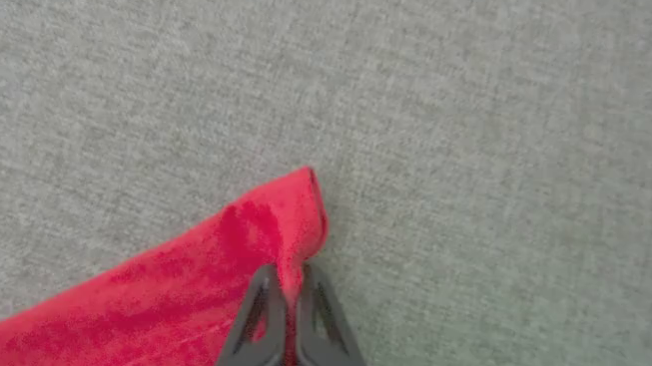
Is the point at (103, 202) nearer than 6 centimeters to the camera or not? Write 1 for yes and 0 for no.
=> 0
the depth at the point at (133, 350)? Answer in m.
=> About 0.094 meters from the camera.
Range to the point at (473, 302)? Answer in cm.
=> Its depth is about 10.3 centimeters.
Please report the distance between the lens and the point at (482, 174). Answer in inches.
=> It's about 4.4 inches away.
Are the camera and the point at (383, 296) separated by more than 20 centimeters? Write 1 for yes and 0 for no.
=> 0
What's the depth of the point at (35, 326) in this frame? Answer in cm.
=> Roughly 9.0 centimeters.
